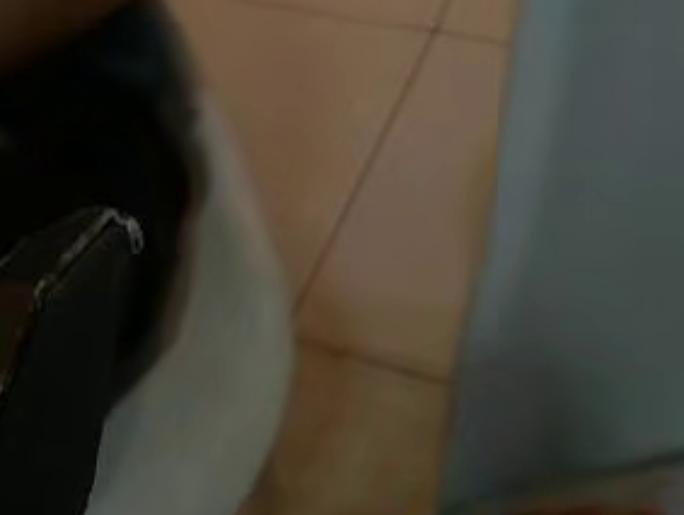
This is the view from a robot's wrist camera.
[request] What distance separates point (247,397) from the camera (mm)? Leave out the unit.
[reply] 506
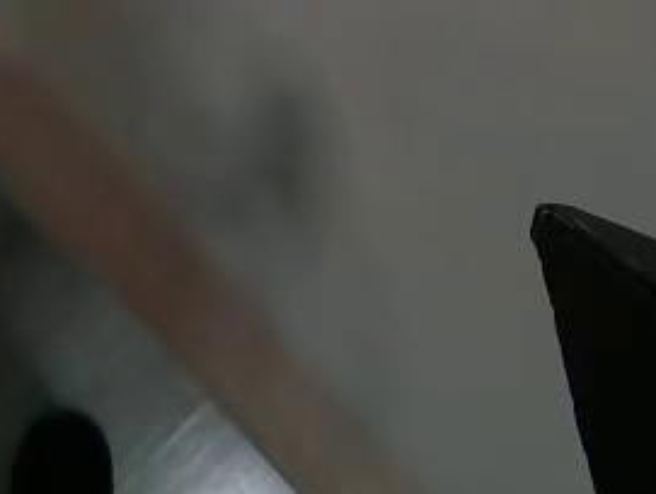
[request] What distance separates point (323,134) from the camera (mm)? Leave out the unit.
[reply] 217
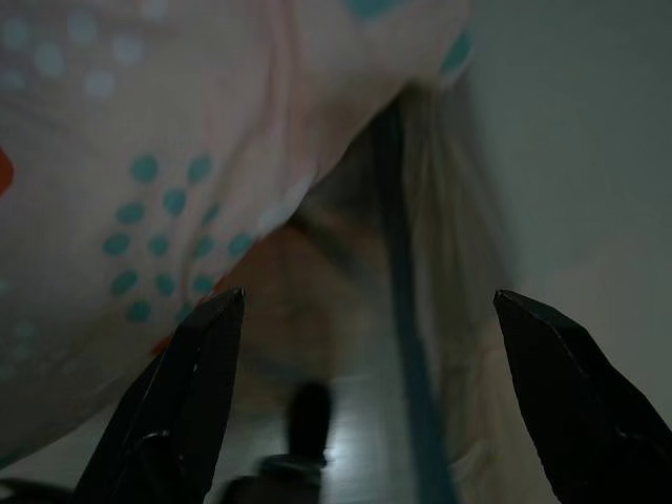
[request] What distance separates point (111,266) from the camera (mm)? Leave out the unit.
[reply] 238
